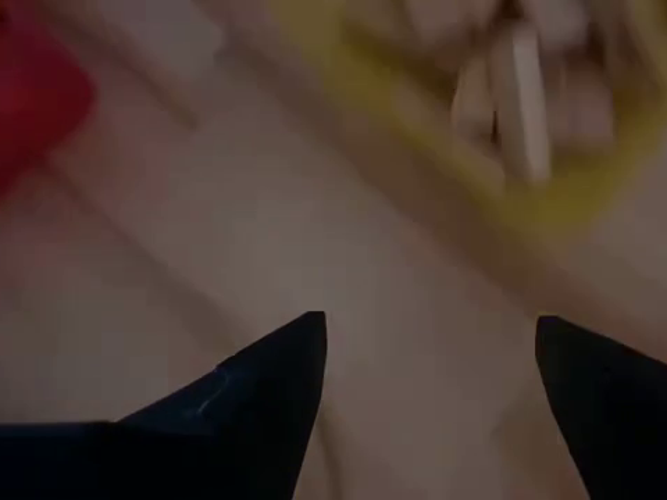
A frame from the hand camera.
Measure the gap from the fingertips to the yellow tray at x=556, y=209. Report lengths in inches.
7 in

